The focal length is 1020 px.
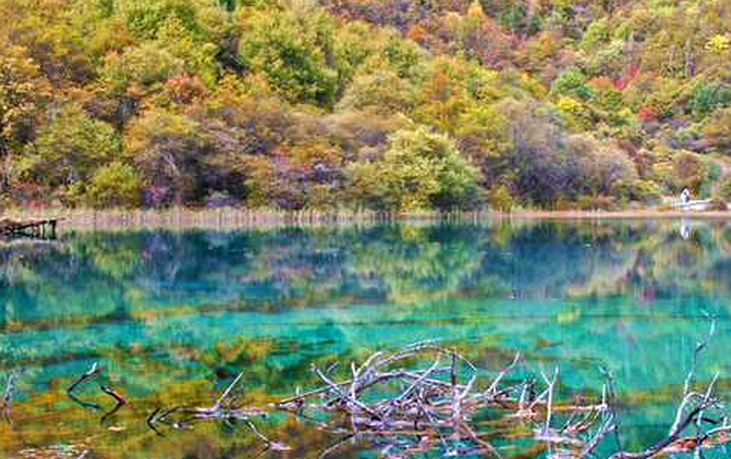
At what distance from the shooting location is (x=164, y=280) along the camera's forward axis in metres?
25.1

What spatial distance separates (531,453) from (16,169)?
43070 mm

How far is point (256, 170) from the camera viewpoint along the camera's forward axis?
52360 millimetres

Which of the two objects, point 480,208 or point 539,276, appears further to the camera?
point 480,208

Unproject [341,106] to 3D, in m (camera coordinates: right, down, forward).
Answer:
(-1.45, -7.72, 64.23)

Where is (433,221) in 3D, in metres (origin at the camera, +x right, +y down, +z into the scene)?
(3.79, -0.46, 56.34)

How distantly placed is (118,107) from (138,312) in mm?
37531

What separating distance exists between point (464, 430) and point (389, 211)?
155 ft

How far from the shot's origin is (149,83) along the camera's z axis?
56386 millimetres

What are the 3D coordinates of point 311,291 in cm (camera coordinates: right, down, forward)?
(-120, 139, 2288)

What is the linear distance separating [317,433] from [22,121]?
142ft

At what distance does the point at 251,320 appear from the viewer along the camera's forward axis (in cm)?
1846

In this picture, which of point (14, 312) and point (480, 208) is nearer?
point (14, 312)

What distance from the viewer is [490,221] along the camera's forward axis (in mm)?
57693

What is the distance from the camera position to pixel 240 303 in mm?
20874

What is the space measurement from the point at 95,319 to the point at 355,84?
163ft

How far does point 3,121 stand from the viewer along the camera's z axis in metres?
49.1

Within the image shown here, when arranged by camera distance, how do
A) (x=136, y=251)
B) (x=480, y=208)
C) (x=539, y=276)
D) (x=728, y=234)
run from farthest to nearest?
(x=480, y=208)
(x=728, y=234)
(x=136, y=251)
(x=539, y=276)

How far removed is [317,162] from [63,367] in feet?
135

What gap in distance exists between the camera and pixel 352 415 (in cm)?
1019

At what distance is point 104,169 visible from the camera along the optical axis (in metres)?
49.4

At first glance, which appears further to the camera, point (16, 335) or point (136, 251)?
point (136, 251)

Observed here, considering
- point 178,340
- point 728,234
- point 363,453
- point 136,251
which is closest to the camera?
point 363,453
